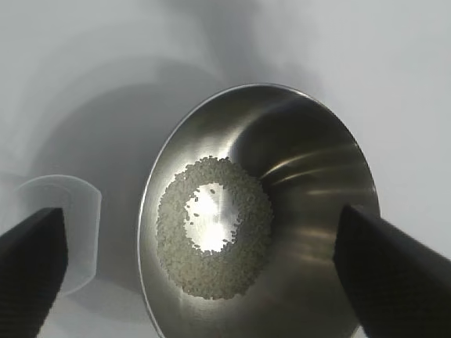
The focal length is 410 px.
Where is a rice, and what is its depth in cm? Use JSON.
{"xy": [208, 275], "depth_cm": 37.5}
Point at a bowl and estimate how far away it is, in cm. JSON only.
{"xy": [271, 128], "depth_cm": 36.5}
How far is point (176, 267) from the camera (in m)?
0.358
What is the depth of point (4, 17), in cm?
31.9
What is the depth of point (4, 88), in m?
0.314
